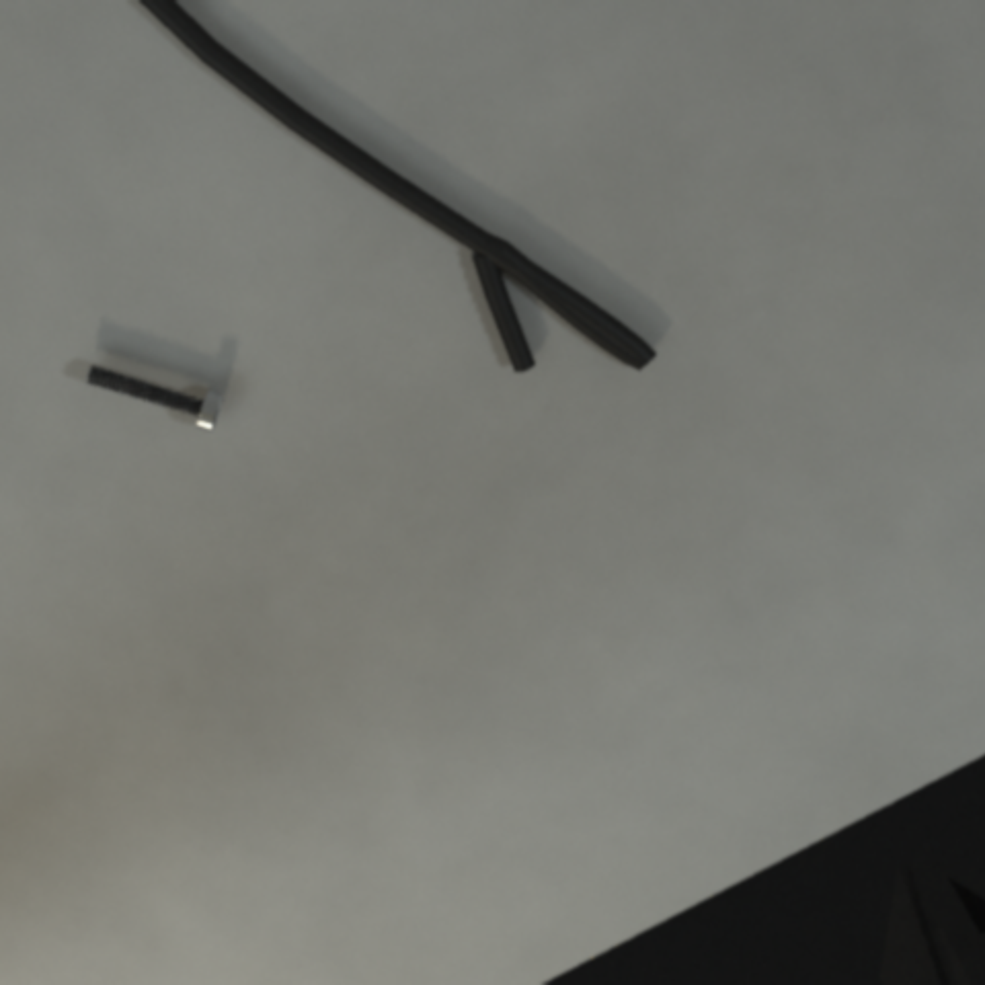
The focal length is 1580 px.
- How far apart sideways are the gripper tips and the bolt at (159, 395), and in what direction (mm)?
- left: 81 millimeters
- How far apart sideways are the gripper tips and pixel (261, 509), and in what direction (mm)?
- left: 58 millimeters
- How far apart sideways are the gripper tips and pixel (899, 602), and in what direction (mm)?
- right: 128 millimeters
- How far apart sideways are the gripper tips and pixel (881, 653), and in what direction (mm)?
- right: 125 millimeters
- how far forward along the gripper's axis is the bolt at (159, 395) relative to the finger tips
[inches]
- 11.7 inches
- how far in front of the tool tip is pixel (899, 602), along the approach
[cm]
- 29.8 centimeters
